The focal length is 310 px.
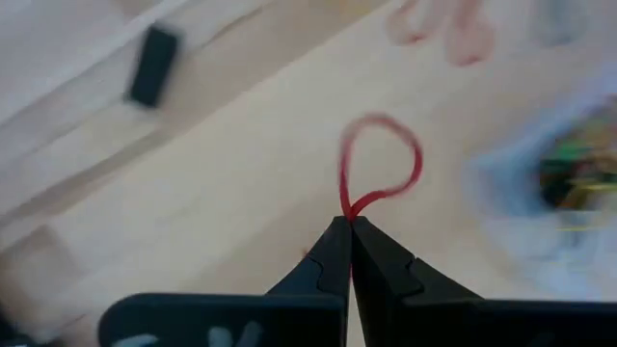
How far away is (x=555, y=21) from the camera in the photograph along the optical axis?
0.875ft

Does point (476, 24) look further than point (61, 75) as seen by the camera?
Yes

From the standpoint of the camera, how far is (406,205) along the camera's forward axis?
250 mm

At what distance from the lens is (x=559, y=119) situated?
26.3 centimetres

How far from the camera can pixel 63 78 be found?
229 mm

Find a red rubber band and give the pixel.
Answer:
(380,173)

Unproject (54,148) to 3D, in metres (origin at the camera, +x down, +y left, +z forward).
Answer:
(-0.021, 0.189, 0.227)

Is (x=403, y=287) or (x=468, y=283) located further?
(x=468, y=283)

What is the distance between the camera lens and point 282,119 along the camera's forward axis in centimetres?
24.3

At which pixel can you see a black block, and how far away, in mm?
(154, 66), 224 mm

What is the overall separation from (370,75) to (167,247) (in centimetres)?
20.6

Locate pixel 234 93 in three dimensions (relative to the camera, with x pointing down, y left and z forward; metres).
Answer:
(-0.065, 0.059, 0.240)

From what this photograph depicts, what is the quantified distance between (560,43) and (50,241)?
438mm

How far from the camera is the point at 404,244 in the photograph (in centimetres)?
24.8

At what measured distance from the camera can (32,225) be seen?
224 mm

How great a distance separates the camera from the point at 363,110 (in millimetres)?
249

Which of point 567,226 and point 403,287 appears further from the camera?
point 567,226

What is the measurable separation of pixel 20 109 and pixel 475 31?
0.360m

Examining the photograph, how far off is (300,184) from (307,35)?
11.9 cm
